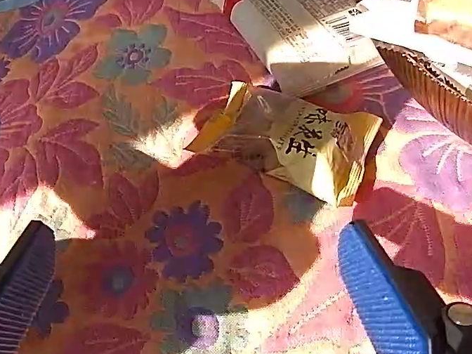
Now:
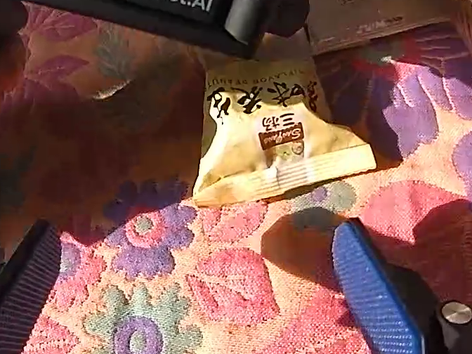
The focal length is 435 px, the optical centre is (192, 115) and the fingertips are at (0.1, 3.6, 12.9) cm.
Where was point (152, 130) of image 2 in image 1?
[169, 171]
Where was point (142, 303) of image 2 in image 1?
[195, 296]
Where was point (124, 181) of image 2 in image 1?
[155, 212]
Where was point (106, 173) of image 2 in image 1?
[135, 207]
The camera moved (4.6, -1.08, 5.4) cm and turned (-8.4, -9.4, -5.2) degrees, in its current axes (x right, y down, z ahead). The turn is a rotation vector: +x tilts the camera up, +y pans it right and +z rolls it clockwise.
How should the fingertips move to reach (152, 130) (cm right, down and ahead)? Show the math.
In image 1: (169, 171)
Lens distortion: small
With the camera's turn undone = (169, 171) rotated by (8.4, 9.4, 5.2) degrees = (238, 108)
Parallax in x = 238 - 152 = 86 px
Pixels from centre = 238 - 192 = 46 px
Depth = (focal length * move right - pixels from centre * move ahead) / parallax = (435 * 4.6 - 46 * 5.4) / 86 = (2001 - 248.4) / 86 = 1752.6 / 86 = 20.4 cm
Right of the camera = (x - centre x) * depth / focal length = (152 - 192) * 20.4 / 435 = -1.9 cm
Down from the camera = (y - centre y) * depth / focal length = (130 - 115) * 20.4 / 435 = 0.7 cm
Offset = (right, down, depth) - fingertips = (-1.9, 0.7, 20.4) - (0.1, 3.6, 12.9) = (-2.0, -2.9, 7.5) cm
Between the fingers? no
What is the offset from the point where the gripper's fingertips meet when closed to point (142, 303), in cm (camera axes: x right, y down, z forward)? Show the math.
In image 1: (195, 296)
Lens distortion: significant, but it mostly cancels in the depth
With the camera's turn undone = (195, 296) rotated by (8.4, 9.4, 5.2) degrees = (252, 229)
Parallax in x = 252 - 142 = 110 px
Pixels from centre = 252 - 192 = 60 px
Depth = (focal length * move right - pixels from centre * move ahead) / parallax = (435 * 4.6 - 60 * 5.4) / 110 = (2001 - 324) / 110 = 1677 / 110 = 15.2 cm
Right of the camera: about -1.9 cm
Down from the camera: about 7.1 cm
Offset = (right, down, depth) - fingertips = (-1.9, 7.1, 15.2) - (0.1, 3.6, 12.9) = (-2.0, 3.5, 2.3) cm
Between the fingers? no
